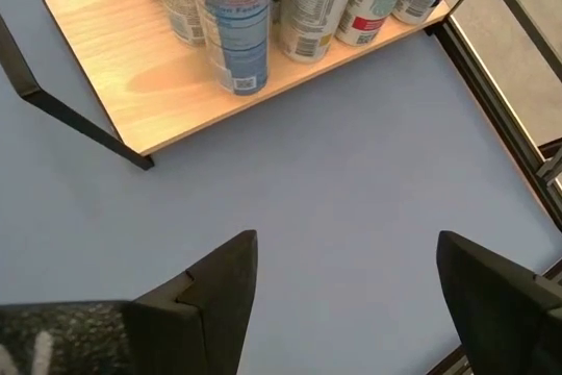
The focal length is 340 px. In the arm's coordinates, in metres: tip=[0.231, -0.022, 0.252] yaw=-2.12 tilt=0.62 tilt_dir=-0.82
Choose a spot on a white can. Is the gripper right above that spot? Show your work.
White can: at (310, 16)
Spot straight below the gripper: (281, 263)
Error right in the image: about 0.007 m
Error up in the image: about 0.199 m
Image right, in the arm's axes = (cos(yaw), sin(yaw)) = (cos(-2.12), sin(-2.12)) = (-0.522, -0.853)
Image up, in the arm's axes = (-sin(yaw), cos(yaw)) = (0.853, -0.522)
Move = error right * image right + error up * image up = 0.007 * (-0.522, -0.853) + 0.199 * (0.853, -0.522) = (0.166, -0.110) m
Goal = tip + move = (0.231, -0.022) + (0.166, -0.110) = (0.397, -0.132) m
Distance to move = sqrt(0.166^2 + (-0.110)^2) = 0.199 m
Lined up (within 0.02 m)? 0.199 >= 0.02, so no
